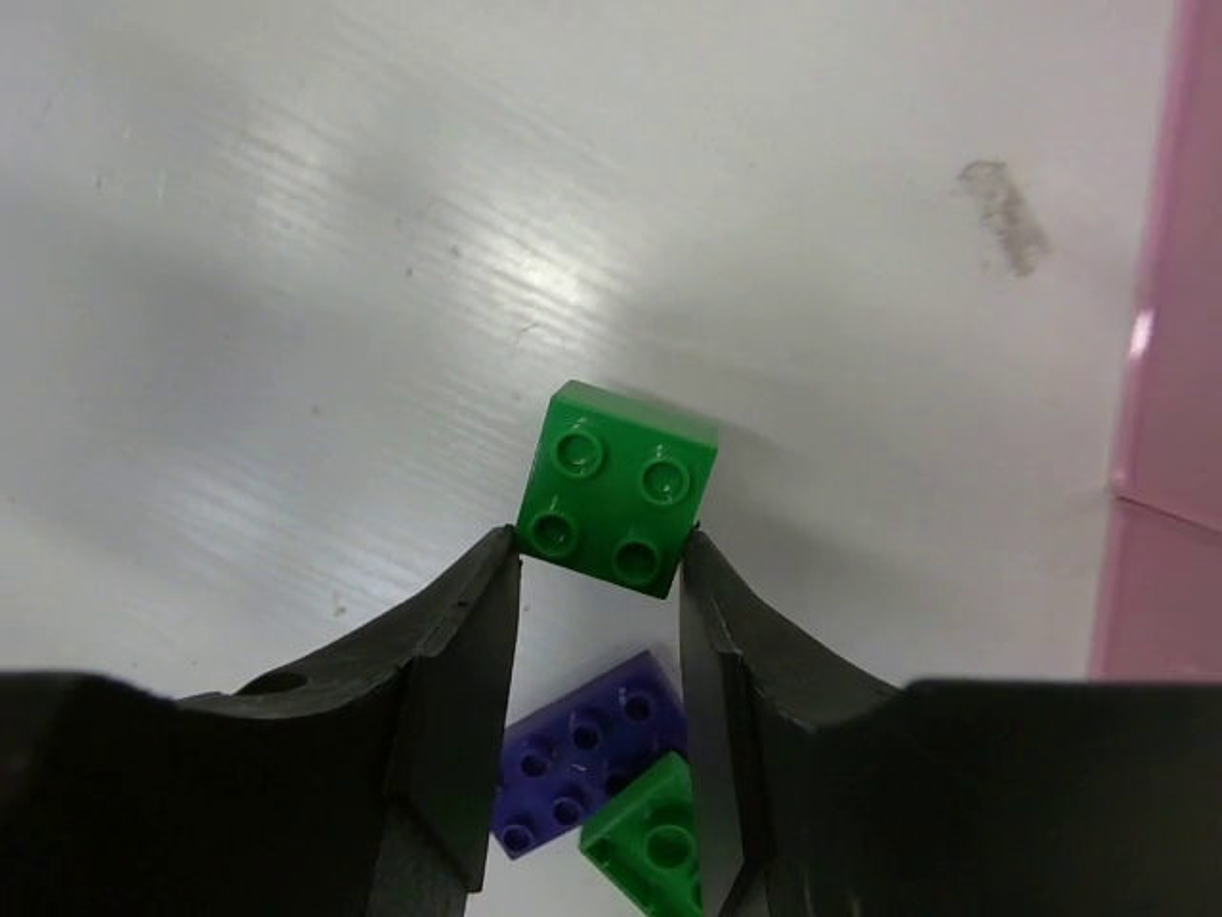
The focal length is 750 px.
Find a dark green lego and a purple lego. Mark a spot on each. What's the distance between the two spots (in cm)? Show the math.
Dark green lego: at (621, 469), depth ≈ 13.4 cm
Purple lego: at (579, 749), depth ≈ 19.4 cm
Difference across the image ≈ 7.5 cm
Depth difference = 19.4 − 13.4 = 6.0 cm
Straight-line distance = √(difference across the image² + depth difference²) = √(7.5² + 6.0²) = 9.6 cm
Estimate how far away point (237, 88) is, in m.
0.183
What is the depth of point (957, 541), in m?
0.195
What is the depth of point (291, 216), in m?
0.187
